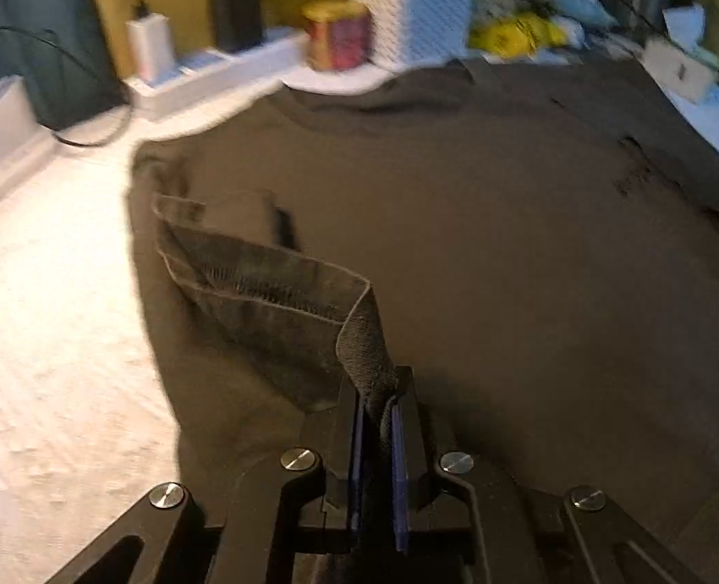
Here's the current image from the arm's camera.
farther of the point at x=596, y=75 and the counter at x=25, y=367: point at x=596, y=75
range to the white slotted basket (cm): 30.3
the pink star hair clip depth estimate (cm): Not in the image
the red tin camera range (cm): 32.6
